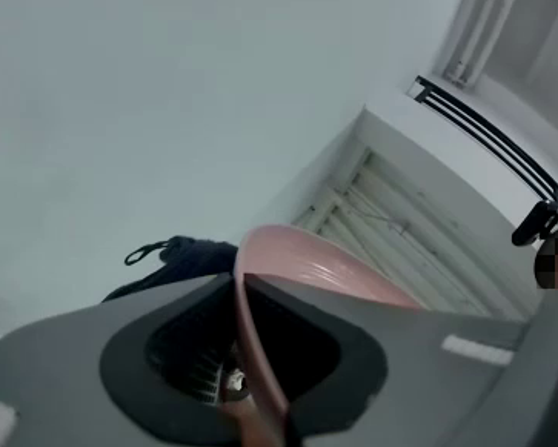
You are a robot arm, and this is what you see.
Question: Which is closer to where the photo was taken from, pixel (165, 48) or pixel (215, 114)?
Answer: pixel (165, 48)

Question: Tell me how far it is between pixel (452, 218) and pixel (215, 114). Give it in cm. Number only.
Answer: 168.5

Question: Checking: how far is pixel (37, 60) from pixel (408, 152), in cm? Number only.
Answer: 143.7

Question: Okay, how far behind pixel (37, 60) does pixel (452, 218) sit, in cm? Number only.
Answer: 132.4

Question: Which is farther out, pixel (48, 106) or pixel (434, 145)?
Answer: pixel (434, 145)

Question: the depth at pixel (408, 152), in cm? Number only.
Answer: 115.9

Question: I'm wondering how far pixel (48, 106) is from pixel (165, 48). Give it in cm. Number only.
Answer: 19.9

